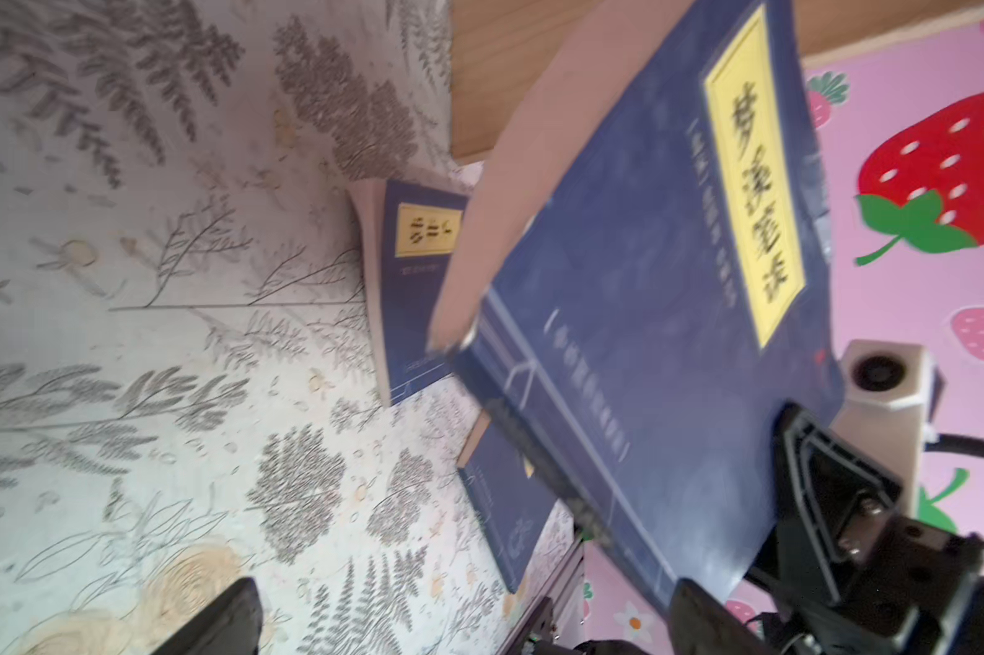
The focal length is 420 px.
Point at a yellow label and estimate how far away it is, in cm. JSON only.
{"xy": [742, 97], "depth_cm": 11.4}
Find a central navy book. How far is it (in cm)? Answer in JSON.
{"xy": [639, 352], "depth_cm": 10.5}
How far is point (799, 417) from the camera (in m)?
0.17
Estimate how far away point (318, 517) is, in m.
0.23
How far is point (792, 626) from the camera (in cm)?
21.9
